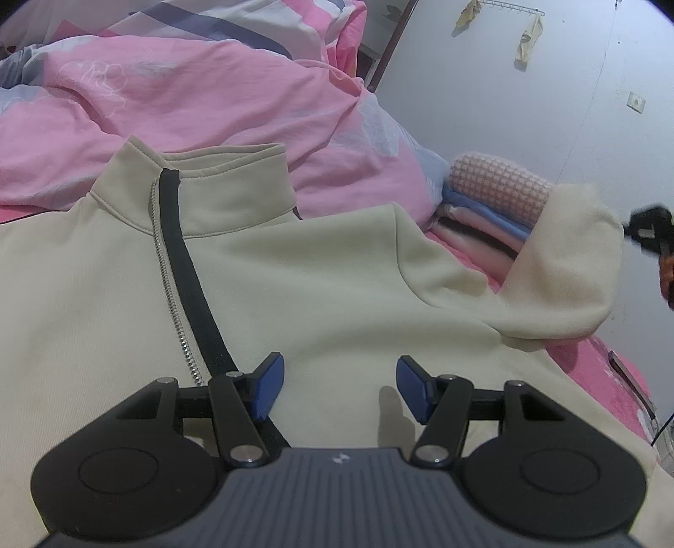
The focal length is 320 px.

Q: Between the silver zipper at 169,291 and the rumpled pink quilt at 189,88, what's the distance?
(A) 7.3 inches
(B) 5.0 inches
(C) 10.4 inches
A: (C) 10.4 inches
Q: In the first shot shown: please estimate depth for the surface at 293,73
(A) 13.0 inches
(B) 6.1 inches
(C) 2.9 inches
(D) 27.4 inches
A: (A) 13.0 inches
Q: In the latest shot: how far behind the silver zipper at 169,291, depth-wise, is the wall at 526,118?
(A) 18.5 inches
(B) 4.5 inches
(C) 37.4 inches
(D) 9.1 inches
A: (C) 37.4 inches
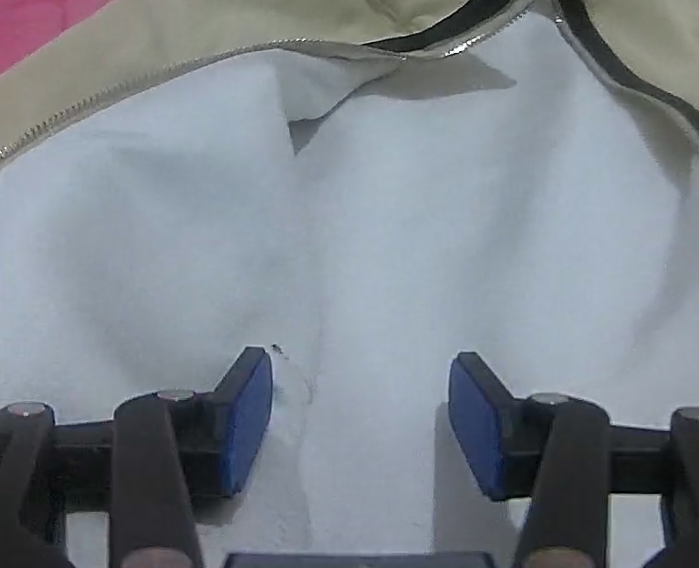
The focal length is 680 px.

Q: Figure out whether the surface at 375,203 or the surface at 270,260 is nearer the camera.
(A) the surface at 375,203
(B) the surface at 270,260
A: (B) the surface at 270,260
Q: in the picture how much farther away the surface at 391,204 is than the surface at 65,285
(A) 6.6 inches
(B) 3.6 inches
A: (B) 3.6 inches
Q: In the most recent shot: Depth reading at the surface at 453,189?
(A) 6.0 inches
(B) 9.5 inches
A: (B) 9.5 inches
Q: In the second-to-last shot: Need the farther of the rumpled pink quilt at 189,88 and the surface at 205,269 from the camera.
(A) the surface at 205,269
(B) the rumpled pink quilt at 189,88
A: (B) the rumpled pink quilt at 189,88
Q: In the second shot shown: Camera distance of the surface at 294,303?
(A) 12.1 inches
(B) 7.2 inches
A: (B) 7.2 inches
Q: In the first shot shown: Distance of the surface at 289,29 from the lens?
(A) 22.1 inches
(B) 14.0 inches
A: (B) 14.0 inches
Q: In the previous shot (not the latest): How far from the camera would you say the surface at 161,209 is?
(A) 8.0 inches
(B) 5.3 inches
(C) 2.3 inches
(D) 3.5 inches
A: (A) 8.0 inches
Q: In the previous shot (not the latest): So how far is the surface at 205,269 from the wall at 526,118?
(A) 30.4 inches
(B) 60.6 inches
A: (B) 60.6 inches
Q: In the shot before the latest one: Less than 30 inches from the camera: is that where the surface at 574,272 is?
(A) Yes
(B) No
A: (A) Yes
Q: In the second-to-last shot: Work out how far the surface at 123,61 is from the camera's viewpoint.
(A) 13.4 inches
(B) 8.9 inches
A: (B) 8.9 inches
